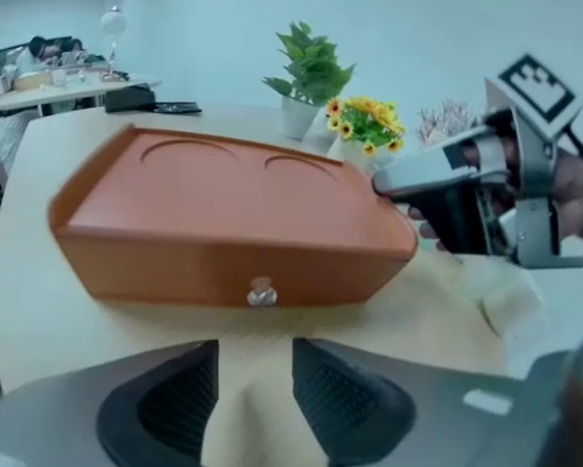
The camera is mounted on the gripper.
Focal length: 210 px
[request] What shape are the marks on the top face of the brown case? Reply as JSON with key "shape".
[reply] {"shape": "curved arc"}
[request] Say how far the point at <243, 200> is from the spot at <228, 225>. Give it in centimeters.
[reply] Roughly 3.0 cm
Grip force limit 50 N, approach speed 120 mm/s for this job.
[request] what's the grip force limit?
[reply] 50 N
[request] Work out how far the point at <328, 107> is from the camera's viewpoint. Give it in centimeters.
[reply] Roughly 37.6 cm
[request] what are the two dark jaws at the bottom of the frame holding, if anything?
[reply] nothing, they're open and empty
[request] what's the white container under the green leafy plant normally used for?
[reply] holding a plant
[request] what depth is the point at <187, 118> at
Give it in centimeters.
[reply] Roughly 44.5 cm
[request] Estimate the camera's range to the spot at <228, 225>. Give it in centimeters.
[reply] Roughly 11.1 cm
